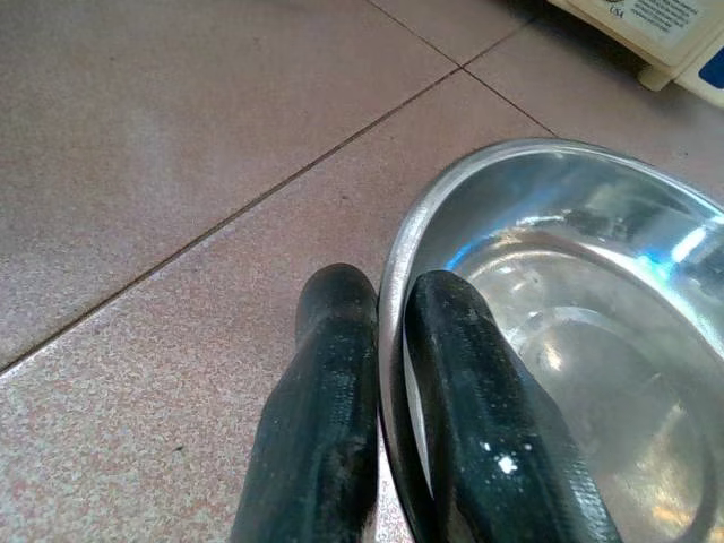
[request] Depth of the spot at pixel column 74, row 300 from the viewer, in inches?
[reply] 4.5 in.
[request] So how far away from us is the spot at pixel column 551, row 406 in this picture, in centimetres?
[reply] 6.1 cm.
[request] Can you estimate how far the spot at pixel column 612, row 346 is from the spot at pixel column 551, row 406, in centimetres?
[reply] 10.9 cm.
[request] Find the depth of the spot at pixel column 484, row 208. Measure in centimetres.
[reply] 15.0 cm.
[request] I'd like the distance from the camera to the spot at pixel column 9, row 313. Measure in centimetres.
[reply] 10.7 cm.
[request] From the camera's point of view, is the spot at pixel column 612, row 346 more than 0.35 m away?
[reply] No.
